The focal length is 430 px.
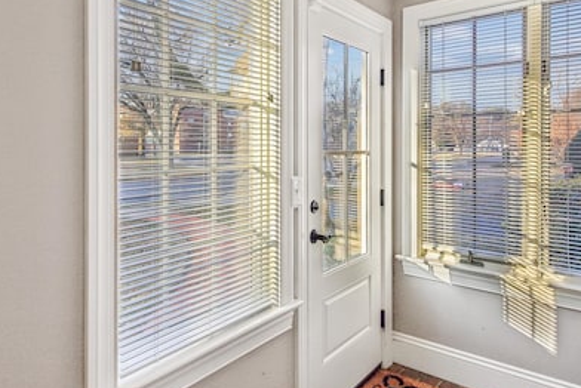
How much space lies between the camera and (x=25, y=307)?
3.38 ft

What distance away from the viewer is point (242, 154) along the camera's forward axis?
165 cm

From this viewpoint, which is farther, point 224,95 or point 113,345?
point 224,95

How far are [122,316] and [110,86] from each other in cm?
67

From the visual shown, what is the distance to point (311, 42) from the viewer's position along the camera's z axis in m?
1.99

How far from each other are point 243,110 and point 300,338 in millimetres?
1082

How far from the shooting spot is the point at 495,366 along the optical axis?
262 cm

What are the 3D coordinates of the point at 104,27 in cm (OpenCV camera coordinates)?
(-52, -46, 110)

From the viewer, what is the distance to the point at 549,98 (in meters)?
2.34

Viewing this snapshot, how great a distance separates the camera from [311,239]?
6.91 ft

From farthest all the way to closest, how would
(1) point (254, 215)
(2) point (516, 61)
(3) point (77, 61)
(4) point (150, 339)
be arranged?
(2) point (516, 61), (1) point (254, 215), (4) point (150, 339), (3) point (77, 61)

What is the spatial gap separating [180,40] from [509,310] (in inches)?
89.7

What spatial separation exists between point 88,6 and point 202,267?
91 centimetres

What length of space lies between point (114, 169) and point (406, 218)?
2054 millimetres

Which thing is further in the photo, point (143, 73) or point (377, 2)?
point (377, 2)

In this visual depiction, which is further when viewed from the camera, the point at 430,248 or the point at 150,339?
the point at 430,248

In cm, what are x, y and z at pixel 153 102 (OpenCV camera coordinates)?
(-43, -29, 128)

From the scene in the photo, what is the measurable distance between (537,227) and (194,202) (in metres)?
1.92

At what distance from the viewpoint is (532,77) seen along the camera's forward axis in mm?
2360

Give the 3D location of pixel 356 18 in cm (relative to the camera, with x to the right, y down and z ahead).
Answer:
(36, -98, 233)

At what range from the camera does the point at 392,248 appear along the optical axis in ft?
9.42

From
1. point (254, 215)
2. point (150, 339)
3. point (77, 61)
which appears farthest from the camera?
point (254, 215)

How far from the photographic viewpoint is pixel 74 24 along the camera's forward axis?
3.45 feet
